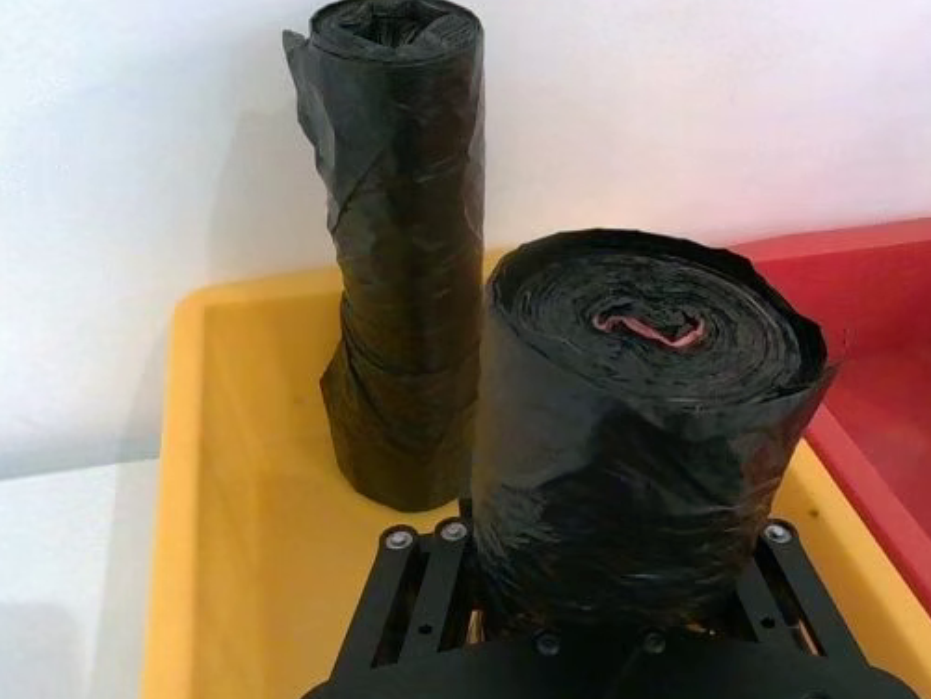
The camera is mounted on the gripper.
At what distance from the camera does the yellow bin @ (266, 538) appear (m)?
The camera is 0.261 meters from the yellow bin @ (266, 538).

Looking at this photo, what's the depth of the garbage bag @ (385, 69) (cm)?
Roughly 17.6 centimeters.

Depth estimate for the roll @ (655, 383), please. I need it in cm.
Roughly 9.9 centimeters from the viewpoint.

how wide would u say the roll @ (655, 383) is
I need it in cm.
4.8 centimeters or so.

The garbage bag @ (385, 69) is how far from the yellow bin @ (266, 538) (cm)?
About 16.7 centimeters apart.

